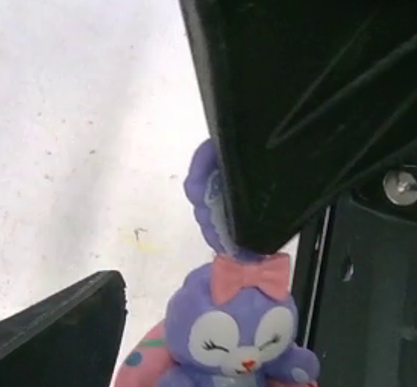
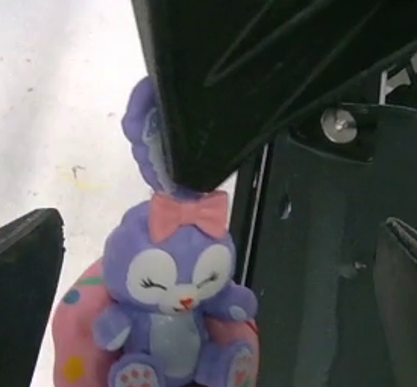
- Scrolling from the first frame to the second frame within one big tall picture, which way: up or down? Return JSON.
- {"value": "down"}
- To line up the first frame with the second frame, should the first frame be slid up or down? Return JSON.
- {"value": "up"}
